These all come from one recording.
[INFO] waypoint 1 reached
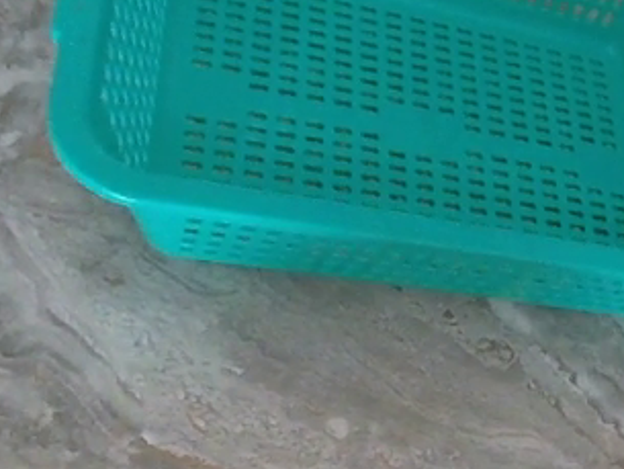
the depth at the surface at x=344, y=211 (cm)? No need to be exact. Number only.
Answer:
29
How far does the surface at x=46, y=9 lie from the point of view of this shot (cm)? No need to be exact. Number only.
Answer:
43
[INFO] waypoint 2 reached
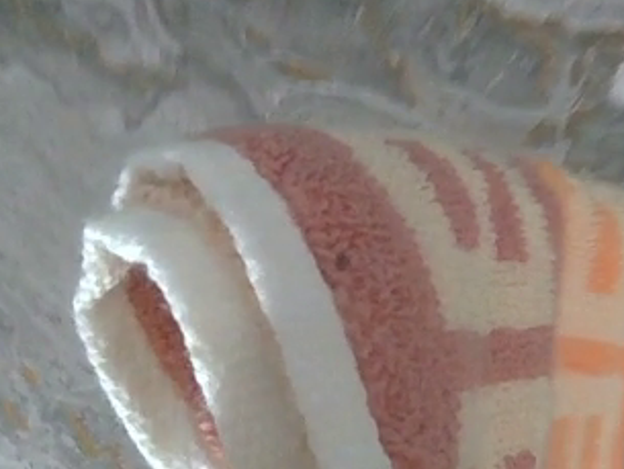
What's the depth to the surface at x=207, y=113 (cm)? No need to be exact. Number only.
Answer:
20
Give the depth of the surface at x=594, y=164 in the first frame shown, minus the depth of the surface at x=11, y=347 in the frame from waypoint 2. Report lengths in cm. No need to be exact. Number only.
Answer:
28
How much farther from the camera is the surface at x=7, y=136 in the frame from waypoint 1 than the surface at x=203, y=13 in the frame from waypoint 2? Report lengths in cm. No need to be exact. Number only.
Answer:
19
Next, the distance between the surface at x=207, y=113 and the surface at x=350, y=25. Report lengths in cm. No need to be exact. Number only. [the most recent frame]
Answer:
4
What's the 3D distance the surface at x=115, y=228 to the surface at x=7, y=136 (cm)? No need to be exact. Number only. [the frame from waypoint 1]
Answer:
7
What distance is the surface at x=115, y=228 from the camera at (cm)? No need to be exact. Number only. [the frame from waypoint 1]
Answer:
38
